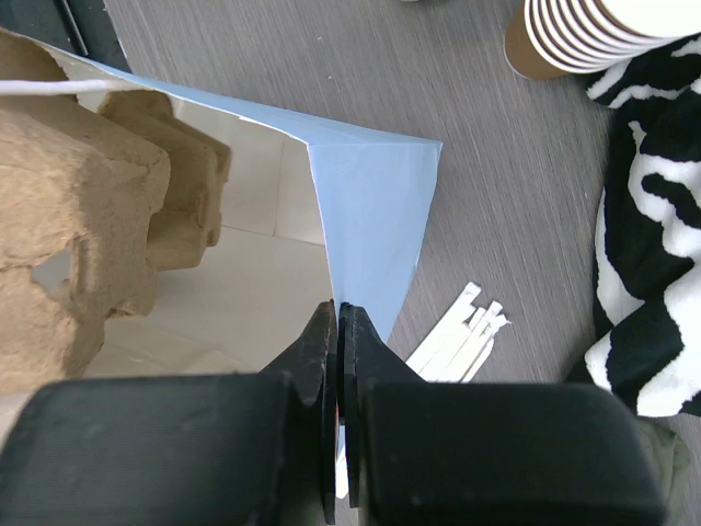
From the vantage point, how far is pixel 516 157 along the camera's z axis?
40.2cm

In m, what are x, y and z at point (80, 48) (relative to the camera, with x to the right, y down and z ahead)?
(-0.252, -0.198, 0.393)

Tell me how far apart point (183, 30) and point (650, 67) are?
1.271 ft

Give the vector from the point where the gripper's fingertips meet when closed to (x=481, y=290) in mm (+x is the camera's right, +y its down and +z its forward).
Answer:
(132, 10, 278)

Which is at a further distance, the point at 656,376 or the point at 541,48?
the point at 656,376

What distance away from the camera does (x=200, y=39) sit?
0.386 metres

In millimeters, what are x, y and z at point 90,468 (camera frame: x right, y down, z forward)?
(-19, 15, 30)

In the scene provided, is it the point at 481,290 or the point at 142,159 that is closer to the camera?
the point at 142,159

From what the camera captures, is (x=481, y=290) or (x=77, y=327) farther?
(x=481, y=290)

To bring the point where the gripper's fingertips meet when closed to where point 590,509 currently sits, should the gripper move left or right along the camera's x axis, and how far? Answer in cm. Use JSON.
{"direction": "right", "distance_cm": 1.9}

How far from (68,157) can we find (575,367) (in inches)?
17.30

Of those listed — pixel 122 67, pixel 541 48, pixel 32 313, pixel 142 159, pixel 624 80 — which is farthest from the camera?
pixel 122 67

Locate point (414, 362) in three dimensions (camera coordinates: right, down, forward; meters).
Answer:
(0.064, 0.102, 0.440)

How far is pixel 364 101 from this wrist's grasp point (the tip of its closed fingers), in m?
0.297

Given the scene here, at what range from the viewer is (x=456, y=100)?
0.393 meters

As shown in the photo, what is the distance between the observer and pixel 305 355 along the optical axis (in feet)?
0.312

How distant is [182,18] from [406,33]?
0.203 meters

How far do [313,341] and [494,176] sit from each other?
348mm

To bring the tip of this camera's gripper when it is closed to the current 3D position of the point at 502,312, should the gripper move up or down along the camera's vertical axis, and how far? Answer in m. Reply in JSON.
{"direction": "down", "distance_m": 0.033}

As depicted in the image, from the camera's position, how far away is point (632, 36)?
228 mm

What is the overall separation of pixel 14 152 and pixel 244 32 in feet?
1.125

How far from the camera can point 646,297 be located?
1.160 ft

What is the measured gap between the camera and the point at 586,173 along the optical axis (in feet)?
1.325

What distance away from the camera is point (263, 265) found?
1.395 ft

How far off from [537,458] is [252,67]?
0.421m

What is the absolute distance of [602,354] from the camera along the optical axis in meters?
0.380

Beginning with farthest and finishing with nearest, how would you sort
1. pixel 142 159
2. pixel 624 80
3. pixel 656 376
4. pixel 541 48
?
1. pixel 656 376
2. pixel 624 80
3. pixel 541 48
4. pixel 142 159
